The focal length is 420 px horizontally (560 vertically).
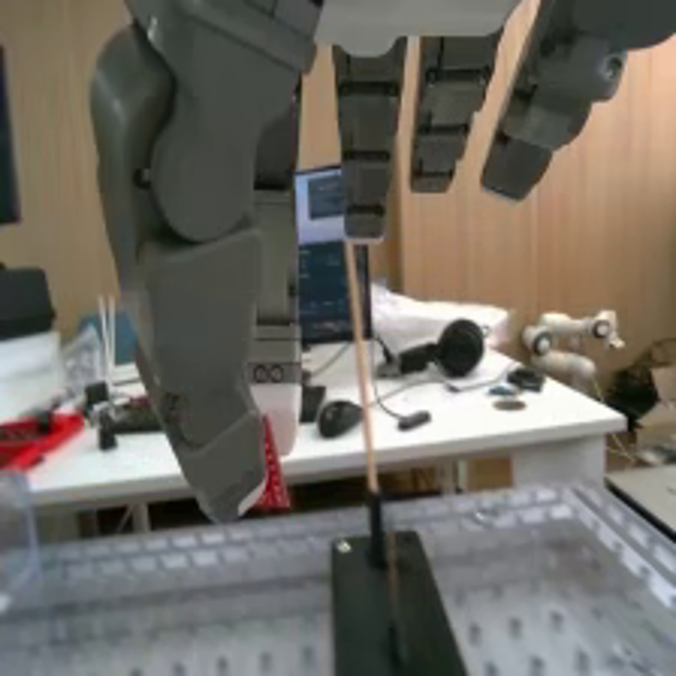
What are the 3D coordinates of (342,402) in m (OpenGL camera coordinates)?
(0.000, -0.091, -0.753)

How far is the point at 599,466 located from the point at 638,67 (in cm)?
277.7

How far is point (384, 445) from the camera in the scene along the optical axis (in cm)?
67.0

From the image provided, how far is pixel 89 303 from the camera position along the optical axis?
2695mm

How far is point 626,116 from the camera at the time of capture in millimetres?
2591

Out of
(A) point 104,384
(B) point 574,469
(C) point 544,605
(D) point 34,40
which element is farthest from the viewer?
(D) point 34,40

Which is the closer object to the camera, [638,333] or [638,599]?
[638,599]

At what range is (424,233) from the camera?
256.2 cm

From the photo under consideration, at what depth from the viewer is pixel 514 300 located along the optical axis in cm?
264.0

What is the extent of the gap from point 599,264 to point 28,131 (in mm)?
3690

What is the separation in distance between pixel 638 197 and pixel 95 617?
3.25 metres

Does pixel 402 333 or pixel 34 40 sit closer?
pixel 402 333

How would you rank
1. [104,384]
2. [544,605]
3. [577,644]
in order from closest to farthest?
1. [577,644]
2. [544,605]
3. [104,384]

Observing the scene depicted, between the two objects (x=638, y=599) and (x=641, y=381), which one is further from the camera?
(x=641, y=381)

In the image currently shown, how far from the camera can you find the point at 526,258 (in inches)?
103.21

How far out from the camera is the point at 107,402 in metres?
0.99

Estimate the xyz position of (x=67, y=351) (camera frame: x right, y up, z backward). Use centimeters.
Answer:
(-67.3, -2.8, -100.6)

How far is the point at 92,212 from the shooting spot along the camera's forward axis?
2.66m

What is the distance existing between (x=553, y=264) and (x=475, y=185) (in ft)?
2.12

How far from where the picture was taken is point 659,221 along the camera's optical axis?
2.67 metres

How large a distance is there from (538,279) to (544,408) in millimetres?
2137

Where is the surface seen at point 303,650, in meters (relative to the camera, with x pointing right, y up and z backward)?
(-0.023, -0.139, -0.242)

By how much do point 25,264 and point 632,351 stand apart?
401.5cm
